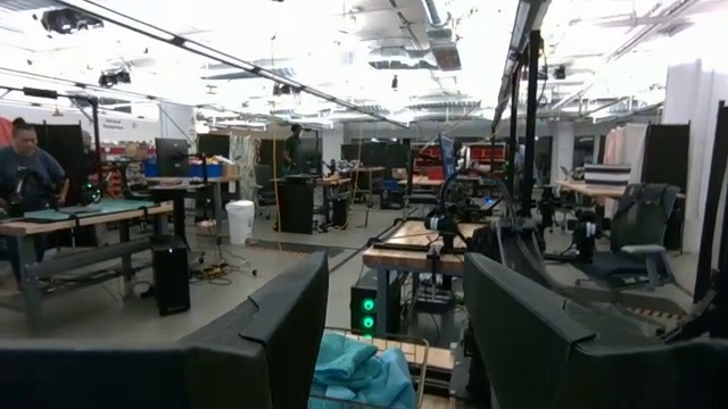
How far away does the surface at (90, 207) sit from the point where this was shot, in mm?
It's roughly 3288 millimetres from the lens.
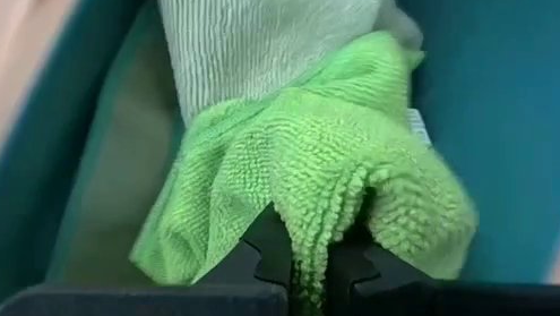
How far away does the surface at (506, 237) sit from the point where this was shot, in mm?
It's roughly 147 millimetres from the lens.
